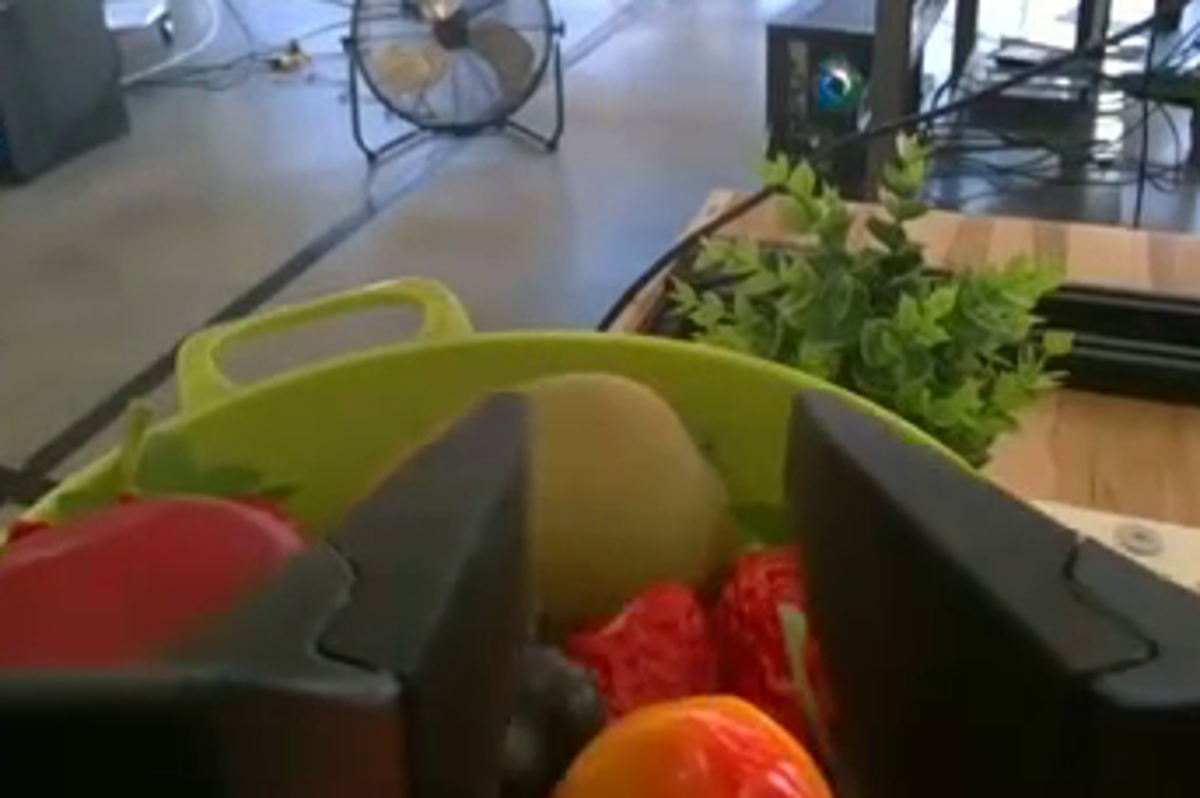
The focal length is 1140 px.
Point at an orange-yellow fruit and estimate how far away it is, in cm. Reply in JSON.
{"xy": [694, 789], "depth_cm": 10.6}
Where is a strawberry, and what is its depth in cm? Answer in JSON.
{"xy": [648, 652], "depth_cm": 13.6}
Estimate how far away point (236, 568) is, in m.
0.12
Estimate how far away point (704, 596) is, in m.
0.15
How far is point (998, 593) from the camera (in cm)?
6.7
